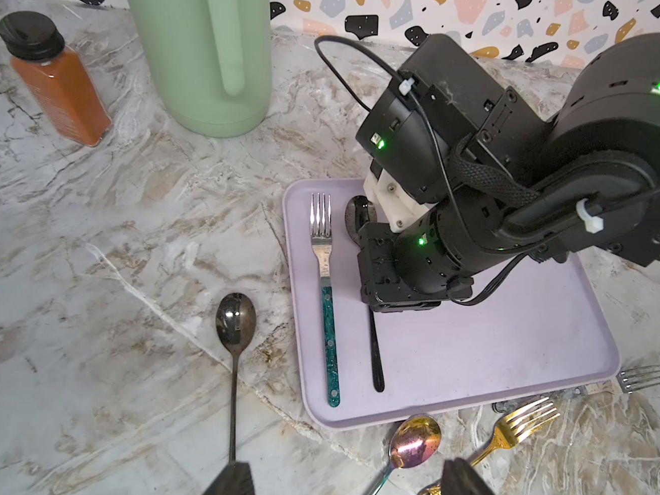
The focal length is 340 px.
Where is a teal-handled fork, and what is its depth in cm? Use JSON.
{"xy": [321, 232], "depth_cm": 38.4}
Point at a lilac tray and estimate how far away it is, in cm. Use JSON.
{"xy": [529, 343], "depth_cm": 39.1}
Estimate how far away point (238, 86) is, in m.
0.309
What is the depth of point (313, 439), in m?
0.313
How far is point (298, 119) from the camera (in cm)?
44.2
